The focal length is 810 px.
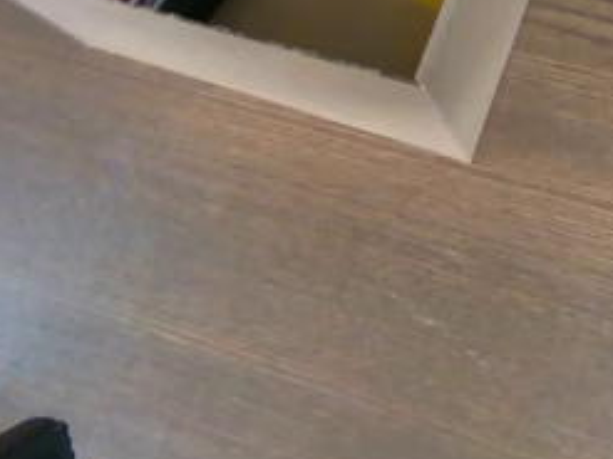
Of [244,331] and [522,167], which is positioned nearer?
[522,167]

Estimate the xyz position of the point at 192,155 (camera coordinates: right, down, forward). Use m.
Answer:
(-0.049, -0.034, 0.371)

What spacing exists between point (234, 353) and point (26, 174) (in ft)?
0.434

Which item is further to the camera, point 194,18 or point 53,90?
point 53,90

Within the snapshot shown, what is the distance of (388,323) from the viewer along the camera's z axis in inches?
13.06

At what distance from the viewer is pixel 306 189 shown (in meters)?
0.351

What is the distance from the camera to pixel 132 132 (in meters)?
0.383

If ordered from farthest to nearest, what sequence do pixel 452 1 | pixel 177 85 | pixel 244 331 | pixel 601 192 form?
pixel 177 85 > pixel 244 331 > pixel 601 192 > pixel 452 1

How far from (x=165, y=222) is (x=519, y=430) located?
0.577 feet

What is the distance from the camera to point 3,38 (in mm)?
413

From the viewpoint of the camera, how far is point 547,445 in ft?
0.998

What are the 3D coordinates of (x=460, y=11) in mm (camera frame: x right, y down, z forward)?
(46, -66, 237)

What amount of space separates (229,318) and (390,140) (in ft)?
0.332

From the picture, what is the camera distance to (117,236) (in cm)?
37.8

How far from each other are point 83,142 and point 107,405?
0.117 meters

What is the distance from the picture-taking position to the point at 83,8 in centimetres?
30.3

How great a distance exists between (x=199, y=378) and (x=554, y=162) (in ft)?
0.566

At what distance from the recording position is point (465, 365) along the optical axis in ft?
1.046

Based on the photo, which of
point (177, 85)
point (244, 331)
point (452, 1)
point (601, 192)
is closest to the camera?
point (452, 1)

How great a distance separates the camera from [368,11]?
0.353 meters

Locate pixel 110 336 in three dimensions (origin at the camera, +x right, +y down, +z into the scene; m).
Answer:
(-0.081, 0.045, 0.372)

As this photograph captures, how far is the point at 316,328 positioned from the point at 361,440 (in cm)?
4.8

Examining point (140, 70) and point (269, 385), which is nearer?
point (269, 385)
